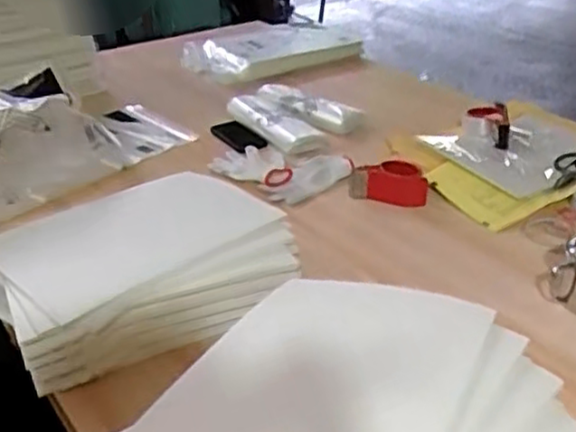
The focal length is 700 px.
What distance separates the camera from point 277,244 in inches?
41.03

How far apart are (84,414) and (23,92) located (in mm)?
645

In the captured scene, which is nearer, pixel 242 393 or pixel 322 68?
pixel 242 393

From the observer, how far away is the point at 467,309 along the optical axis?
76.1 centimetres

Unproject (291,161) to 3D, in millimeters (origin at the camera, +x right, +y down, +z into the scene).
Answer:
(8, -116, 1478)

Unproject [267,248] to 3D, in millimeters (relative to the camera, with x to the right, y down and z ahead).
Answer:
(-30, 47, 1029)

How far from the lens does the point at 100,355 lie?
917 millimetres

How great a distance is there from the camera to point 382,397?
2.217ft

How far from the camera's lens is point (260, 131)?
1.59 m

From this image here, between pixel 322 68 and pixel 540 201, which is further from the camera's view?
pixel 322 68

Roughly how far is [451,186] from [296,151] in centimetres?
34.9

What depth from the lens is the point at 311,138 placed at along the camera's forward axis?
5.052 feet

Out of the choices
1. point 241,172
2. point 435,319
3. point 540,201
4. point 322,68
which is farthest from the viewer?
point 322,68

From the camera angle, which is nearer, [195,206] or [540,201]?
[195,206]

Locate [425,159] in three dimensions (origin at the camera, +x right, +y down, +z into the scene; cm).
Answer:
(28.1, -11.6, 140.7)

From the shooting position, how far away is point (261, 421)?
670 millimetres

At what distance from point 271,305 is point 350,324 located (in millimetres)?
119

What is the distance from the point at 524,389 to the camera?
0.68 m

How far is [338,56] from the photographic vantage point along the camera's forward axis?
211.2 centimetres

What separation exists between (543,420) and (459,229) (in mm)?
600

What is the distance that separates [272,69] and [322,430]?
1534mm

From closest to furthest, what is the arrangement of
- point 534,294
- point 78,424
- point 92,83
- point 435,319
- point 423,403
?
point 423,403 < point 435,319 < point 78,424 < point 534,294 < point 92,83

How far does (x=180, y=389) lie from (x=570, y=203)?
861 mm
